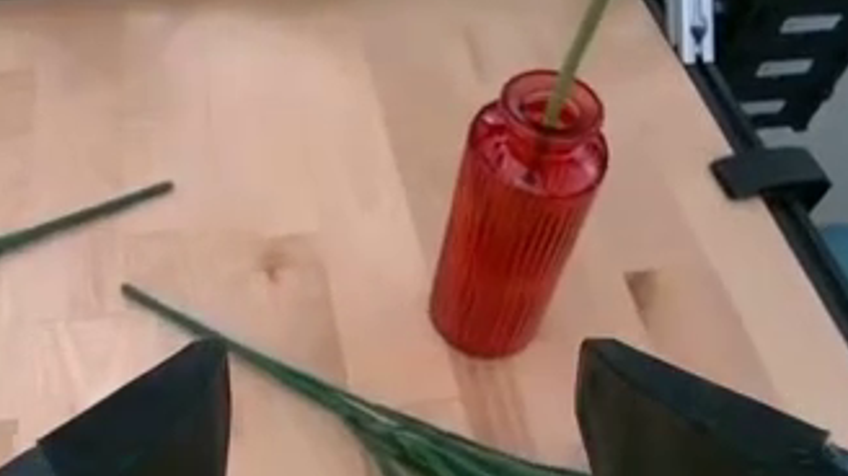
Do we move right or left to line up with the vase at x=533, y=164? For the vase at x=533, y=164, it's right.
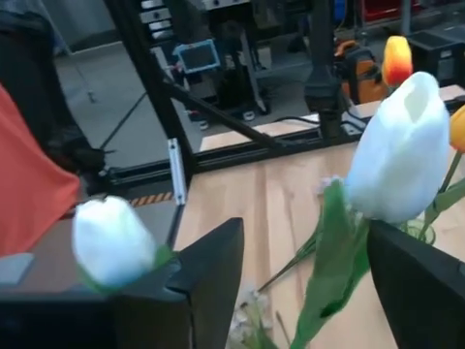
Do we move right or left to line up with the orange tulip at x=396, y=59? For the orange tulip at x=396, y=59, it's right.
